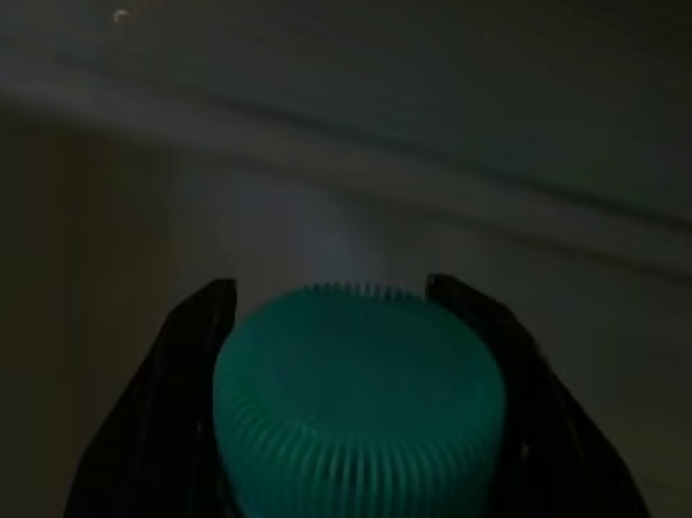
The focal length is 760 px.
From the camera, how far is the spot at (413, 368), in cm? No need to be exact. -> Looks like 7 centimetres.
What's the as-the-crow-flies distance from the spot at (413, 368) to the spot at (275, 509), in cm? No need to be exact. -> My estimate is 2 centimetres.
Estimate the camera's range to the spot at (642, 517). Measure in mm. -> The spot at (642, 517) sits about 71 millimetres away.
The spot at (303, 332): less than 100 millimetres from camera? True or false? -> True
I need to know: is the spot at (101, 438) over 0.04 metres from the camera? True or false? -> True
